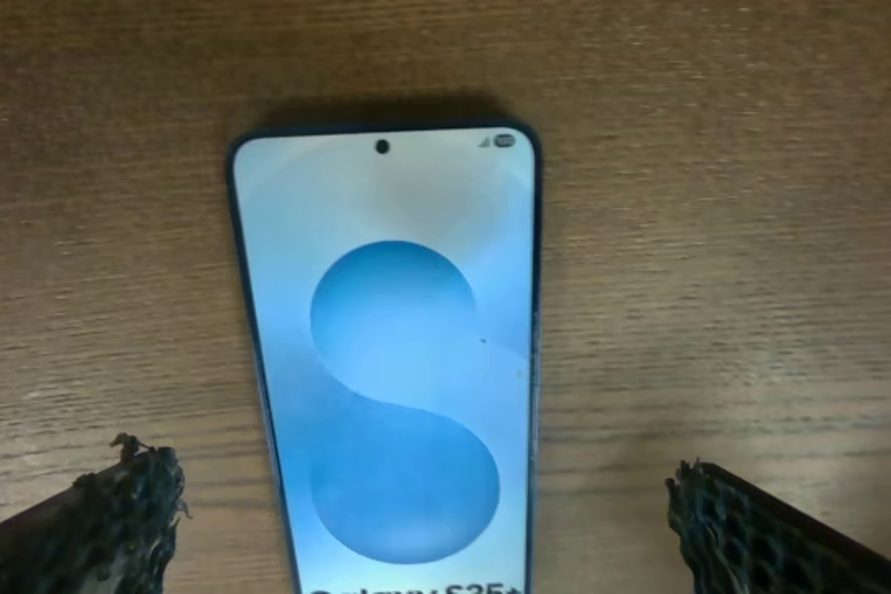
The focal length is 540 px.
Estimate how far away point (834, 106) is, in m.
0.14
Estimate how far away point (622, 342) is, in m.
0.16
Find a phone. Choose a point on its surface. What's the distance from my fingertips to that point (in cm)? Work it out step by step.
Where the fingertips would meet: pixel (432, 487), depth: about 9.5 cm
Phone: pixel (388, 215), depth: about 13.3 cm
Ahead = object depth - fingertip depth = 13.3 - 9.5 = 3.8 cm
Right of the fingertips: about -1.1 cm
Down from the fingertips: about -5.4 cm
Total distance = sqrt(ahead^2 + right^2 + down^2) = sqrt(3.8^2 + (-1.1)^2 + (-5.4)^2) = 6.7 cm
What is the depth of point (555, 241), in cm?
14.6
